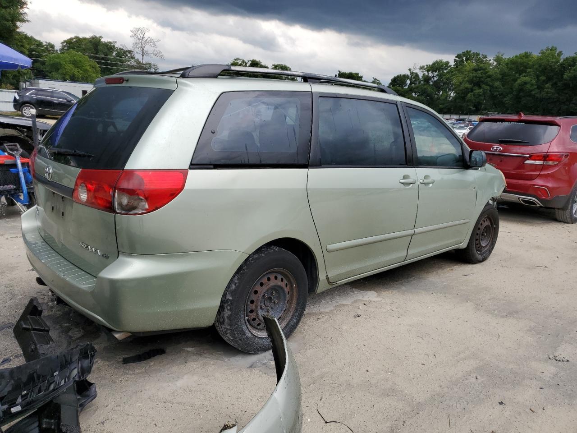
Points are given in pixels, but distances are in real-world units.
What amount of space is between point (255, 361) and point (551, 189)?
6.22 m

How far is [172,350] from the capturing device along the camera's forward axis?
2.97 meters

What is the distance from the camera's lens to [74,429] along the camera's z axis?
6.54ft

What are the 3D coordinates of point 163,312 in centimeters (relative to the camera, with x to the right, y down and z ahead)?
(-67, 52, 242)

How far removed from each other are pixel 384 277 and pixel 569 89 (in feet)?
196

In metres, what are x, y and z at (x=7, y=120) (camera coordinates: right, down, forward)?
(-4.50, -1.54, 7.19)

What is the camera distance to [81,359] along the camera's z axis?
218 cm

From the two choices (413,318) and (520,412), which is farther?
(413,318)

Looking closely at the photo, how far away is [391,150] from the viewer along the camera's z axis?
366 centimetres

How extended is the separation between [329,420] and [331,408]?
10 cm

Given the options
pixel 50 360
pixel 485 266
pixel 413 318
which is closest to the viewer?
pixel 50 360

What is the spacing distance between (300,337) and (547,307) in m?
2.37

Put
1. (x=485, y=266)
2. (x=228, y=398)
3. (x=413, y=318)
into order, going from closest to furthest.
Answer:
(x=228, y=398) < (x=413, y=318) < (x=485, y=266)

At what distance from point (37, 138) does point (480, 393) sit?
243 inches

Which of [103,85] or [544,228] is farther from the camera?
[544,228]

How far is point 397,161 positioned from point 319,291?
1.27m

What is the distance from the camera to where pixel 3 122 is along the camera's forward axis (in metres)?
7.11

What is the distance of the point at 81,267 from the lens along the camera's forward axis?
257 cm

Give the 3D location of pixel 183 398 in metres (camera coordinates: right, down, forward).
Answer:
(-0.58, 1.00, 2.47)

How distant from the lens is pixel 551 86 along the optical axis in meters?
54.9

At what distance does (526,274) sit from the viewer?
4.91 meters

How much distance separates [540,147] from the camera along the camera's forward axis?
7.11m

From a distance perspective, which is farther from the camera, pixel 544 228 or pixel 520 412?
pixel 544 228
